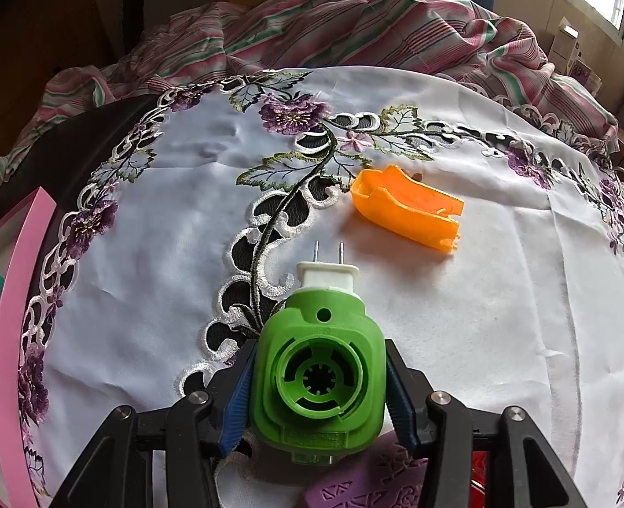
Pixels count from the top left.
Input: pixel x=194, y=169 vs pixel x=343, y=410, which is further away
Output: pixel x=194, y=169
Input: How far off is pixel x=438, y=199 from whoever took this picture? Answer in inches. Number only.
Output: 5.6
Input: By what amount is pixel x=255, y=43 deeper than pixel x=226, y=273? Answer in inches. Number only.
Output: 10.1
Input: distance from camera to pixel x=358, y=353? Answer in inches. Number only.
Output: 3.3
